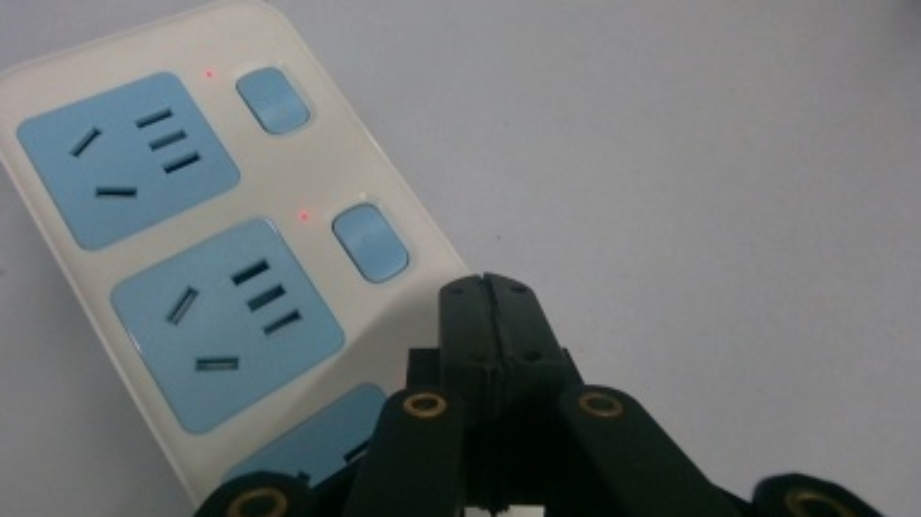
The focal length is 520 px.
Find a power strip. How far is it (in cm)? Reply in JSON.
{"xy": [253, 251], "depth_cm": 11.0}
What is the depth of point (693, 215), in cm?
17.1
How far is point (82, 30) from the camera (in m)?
0.150
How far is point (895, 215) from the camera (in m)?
0.187
